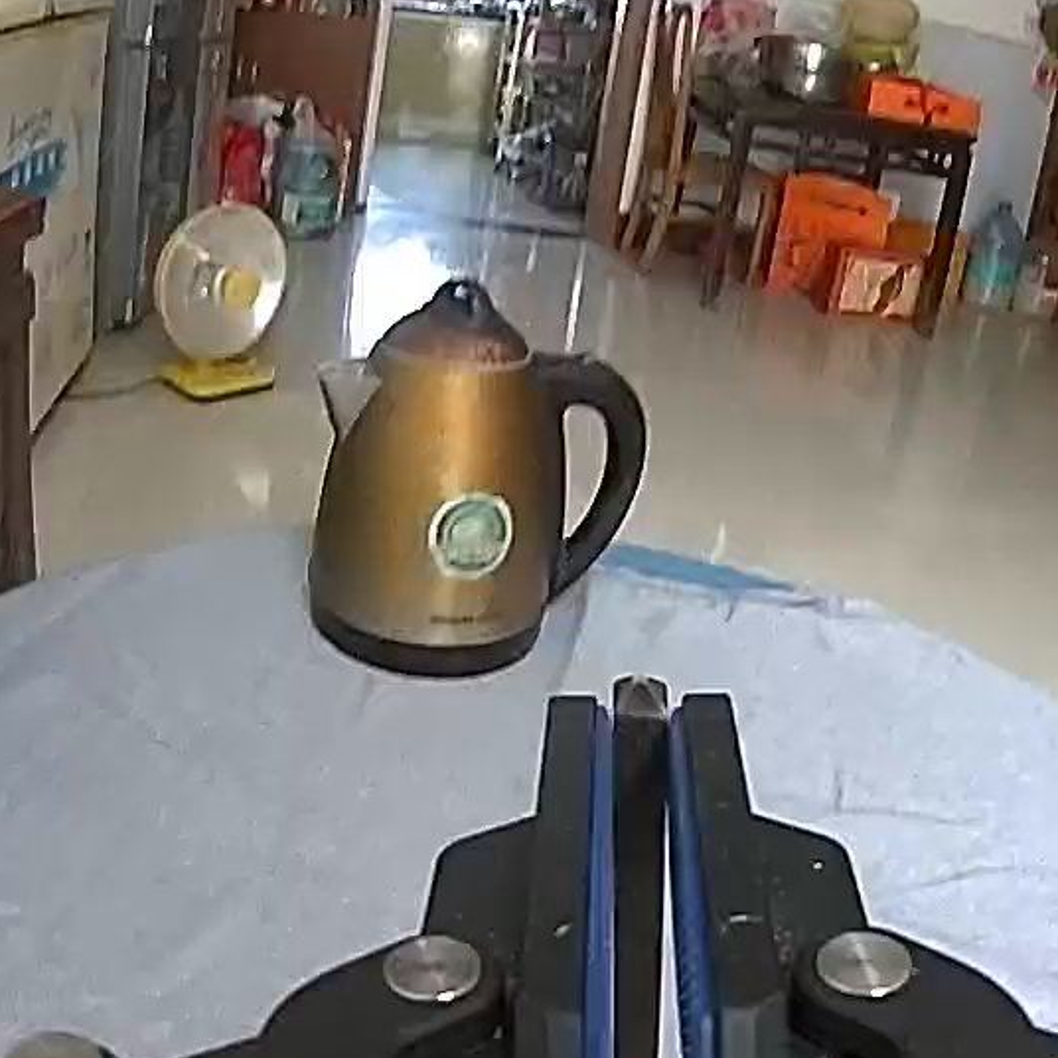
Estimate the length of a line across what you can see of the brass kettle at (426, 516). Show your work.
True span ≈ 22.2 cm
Edge pixels: (343, 650), (532, 349)
Span in pixels = √((532 − 343)² + (650 − 349)²) = 355 px
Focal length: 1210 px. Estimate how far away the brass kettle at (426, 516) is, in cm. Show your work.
Depth = focal length × true span ÷ span in pixels = 1210 × 22.2 ÷ 355 = 75.7 cm
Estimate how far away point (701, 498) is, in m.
2.587
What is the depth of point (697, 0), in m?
4.533
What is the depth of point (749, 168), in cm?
446.5
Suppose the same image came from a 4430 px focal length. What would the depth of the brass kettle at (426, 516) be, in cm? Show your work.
Depth = focal length × true span ÷ span in pixels = 4430 × 22.2 ÷ 355 = 277.0 cm
